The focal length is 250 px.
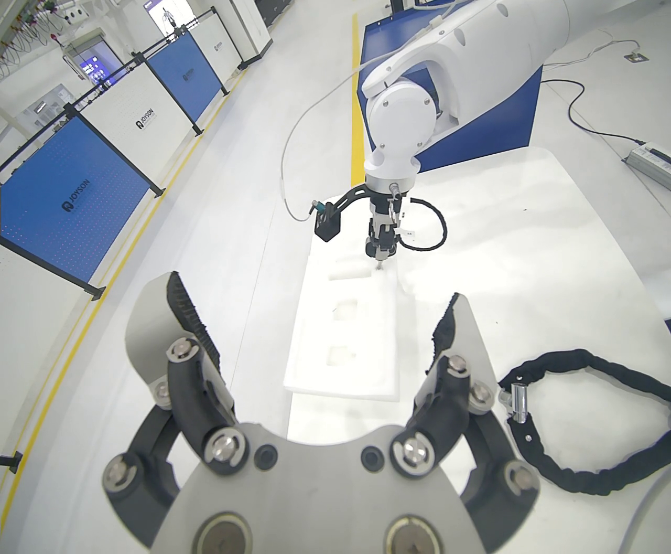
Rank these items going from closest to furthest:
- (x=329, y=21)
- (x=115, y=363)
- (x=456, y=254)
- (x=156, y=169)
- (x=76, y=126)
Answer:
(x=456, y=254) → (x=115, y=363) → (x=76, y=126) → (x=156, y=169) → (x=329, y=21)

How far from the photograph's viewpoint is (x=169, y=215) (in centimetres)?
262.5

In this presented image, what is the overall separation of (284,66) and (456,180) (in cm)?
482.8

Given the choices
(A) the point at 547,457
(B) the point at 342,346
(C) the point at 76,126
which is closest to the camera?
(A) the point at 547,457

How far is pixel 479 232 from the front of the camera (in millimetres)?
513

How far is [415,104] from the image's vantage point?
27.1 centimetres

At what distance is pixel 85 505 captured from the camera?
119.8 centimetres

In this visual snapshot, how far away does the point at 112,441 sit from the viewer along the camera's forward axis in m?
1.352

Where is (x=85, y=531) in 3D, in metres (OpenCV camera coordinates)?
(-1.243, 1.315, 1.118)

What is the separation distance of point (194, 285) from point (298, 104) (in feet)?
8.021

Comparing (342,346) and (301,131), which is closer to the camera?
(342,346)

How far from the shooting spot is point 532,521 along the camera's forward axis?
0.269m

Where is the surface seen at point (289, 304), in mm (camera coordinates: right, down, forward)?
(-176, 125, 1386)

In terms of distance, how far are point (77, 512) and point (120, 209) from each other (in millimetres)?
2689

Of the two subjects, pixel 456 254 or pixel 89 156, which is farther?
pixel 89 156

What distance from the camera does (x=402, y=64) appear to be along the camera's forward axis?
0.267 meters

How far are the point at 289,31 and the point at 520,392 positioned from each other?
739.7 cm

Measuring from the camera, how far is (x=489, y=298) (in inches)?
17.14

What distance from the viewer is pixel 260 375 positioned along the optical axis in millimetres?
1230

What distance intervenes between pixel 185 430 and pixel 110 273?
126.97 inches

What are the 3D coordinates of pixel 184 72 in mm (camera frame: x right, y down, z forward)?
(-2091, -3197, 3616)

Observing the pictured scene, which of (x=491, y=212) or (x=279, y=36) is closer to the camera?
(x=491, y=212)

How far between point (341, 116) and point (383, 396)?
8.562 feet
